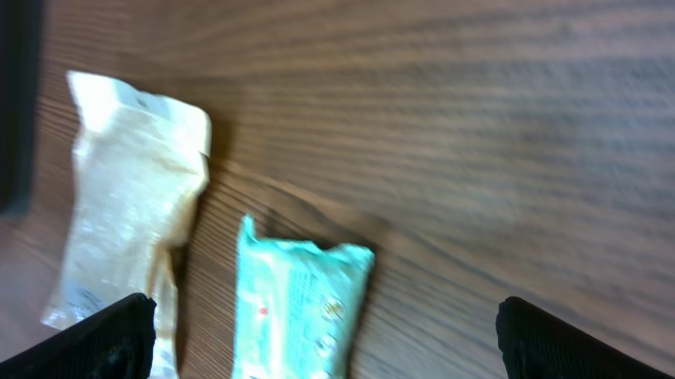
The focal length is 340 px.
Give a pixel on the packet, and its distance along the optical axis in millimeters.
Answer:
(301, 305), 176 millimeters

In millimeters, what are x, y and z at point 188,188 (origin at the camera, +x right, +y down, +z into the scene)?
(-94, 1, 220)

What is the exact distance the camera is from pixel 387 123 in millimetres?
176

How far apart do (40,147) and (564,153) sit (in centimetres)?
47.8

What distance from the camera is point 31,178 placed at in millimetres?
382

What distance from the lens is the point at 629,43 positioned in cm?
12.8

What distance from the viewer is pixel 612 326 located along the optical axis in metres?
0.132

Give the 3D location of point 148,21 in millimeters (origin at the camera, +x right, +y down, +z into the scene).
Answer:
(-150, -134, 272)

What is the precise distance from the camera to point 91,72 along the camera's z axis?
0.317m

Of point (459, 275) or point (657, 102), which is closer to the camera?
point (657, 102)

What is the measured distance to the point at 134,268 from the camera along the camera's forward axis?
0.232m

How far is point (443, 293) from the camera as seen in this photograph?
0.538ft

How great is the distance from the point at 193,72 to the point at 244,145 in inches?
2.93

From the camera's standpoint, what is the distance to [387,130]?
6.92 inches

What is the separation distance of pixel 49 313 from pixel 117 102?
0.647 feet

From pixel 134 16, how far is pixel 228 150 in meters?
0.158

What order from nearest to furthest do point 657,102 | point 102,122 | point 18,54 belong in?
point 657,102, point 102,122, point 18,54

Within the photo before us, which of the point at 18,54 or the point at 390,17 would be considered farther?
the point at 18,54
